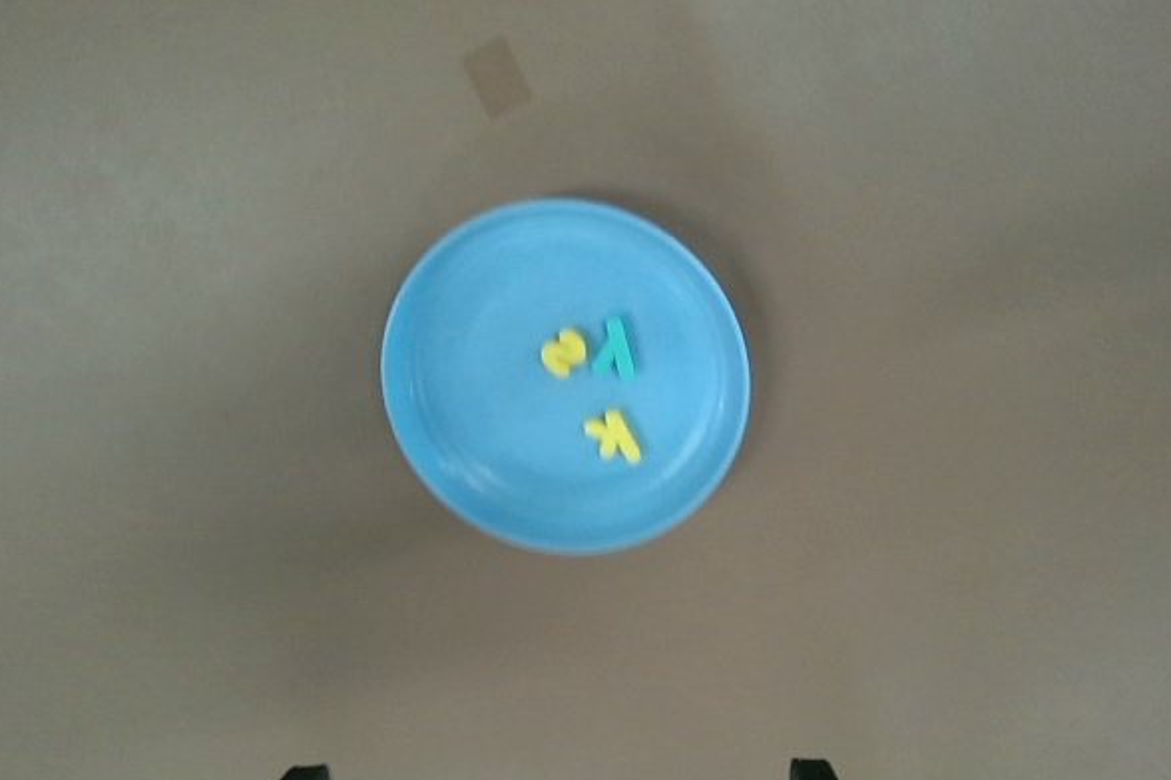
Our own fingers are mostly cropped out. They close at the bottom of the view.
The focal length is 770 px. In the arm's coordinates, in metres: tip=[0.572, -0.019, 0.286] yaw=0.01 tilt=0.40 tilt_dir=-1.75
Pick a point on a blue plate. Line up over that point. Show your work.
Blue plate: at (520, 446)
Spot straight below the gripper: (632, 355)
Error right in the image ≈ -0.066 m
Error up in the image ≈ -0.056 m
Image right, in the arm's axes = (cos(yaw), sin(yaw)) = (cos(0.01), sin(0.01)) = (1.000, 0.010)
Image up, in the arm's axes = (-sin(yaw), cos(yaw)) = (-0.010, 1.000)
Move = error right × image right + error up × image up = -0.066 × (1.000, 0.010) + (-0.056) × (-0.010, 1.000) = (-0.065, -0.057) m
Target = tip + move = (0.572, -0.019) + (-0.065, -0.057) = (0.507, -0.076) m
Distance to move = √((-0.065)² + (-0.057)²) = 0.086 m
Already lined up (within 0.02 m)? 0.086 ≥ 0.02, so no
